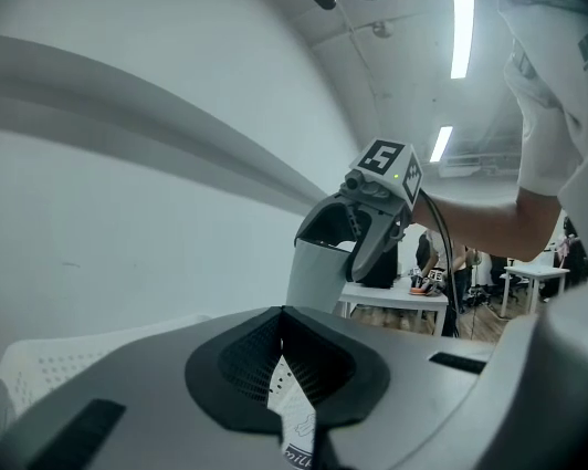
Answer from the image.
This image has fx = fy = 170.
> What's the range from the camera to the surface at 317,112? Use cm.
Close to 114.1 cm.
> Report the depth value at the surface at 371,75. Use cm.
Estimated at 160.8 cm.
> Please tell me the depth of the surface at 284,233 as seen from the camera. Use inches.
Maybe 39.8 in.
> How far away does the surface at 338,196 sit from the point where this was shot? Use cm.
The surface at 338,196 sits about 25.6 cm away.
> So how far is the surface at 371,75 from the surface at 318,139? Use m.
The distance is about 1.798 m.
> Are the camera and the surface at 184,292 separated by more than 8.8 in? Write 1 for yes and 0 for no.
1
